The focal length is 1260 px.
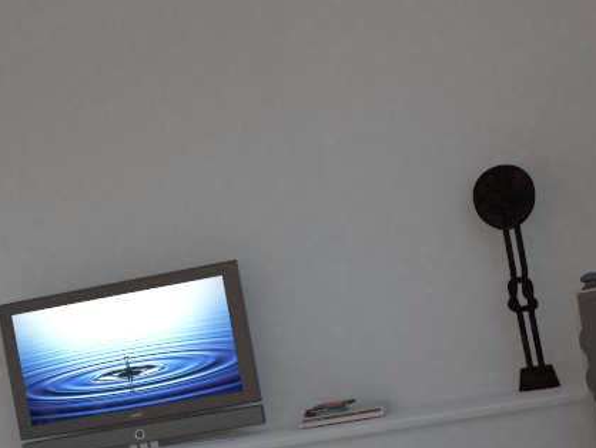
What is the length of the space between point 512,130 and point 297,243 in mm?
1251

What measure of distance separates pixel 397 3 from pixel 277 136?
3.02 ft

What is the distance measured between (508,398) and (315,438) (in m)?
0.95

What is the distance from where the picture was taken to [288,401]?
6769 mm

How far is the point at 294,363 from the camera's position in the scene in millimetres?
6771

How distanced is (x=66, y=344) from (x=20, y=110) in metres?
1.36

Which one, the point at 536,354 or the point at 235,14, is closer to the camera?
the point at 536,354

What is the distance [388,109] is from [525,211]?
36.8 inches

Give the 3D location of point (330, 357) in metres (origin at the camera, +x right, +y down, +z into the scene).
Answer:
(0.17, 0.71, 6.74)

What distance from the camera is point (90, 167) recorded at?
7.00 m

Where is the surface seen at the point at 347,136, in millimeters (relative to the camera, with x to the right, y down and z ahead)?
(255, -457, 6769)

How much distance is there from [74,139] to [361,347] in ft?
6.43

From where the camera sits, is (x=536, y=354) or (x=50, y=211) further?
(x=50, y=211)

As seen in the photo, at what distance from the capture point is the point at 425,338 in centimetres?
666

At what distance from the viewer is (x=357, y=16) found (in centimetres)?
678

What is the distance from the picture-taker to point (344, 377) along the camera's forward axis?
22.1ft

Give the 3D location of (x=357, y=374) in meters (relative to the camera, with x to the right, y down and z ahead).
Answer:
(0.31, 0.80, 6.71)

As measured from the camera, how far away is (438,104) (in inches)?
264

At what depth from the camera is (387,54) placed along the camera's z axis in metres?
6.75

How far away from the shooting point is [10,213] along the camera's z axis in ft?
23.2

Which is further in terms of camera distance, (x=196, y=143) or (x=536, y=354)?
(x=196, y=143)
